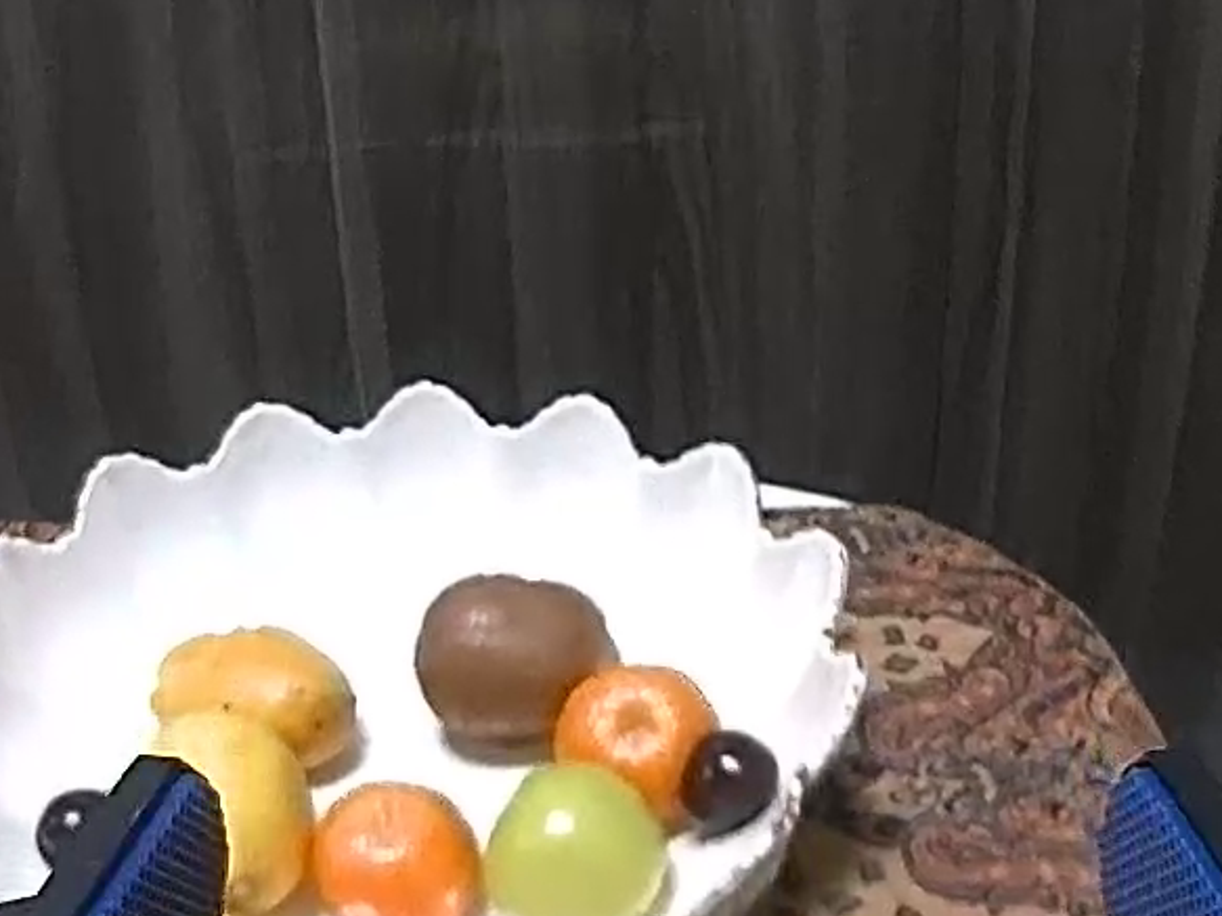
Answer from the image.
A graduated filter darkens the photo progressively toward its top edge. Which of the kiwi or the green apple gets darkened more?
the kiwi
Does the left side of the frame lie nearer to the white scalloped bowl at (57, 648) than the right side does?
yes
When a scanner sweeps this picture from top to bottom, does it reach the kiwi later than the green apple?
no
